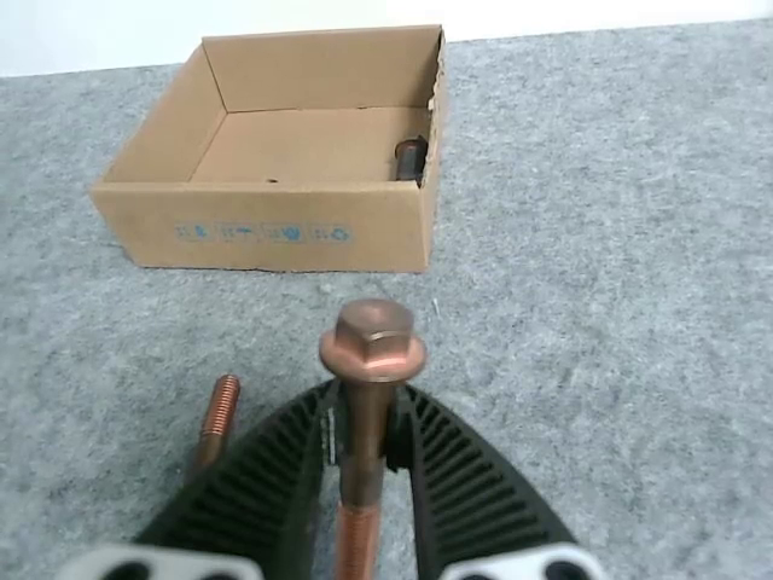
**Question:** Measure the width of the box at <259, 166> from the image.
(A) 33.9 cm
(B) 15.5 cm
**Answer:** (B)

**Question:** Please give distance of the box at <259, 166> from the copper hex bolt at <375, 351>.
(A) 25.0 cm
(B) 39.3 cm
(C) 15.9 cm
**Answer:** (A)

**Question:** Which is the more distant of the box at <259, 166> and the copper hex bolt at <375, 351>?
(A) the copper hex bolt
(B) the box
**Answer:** (B)

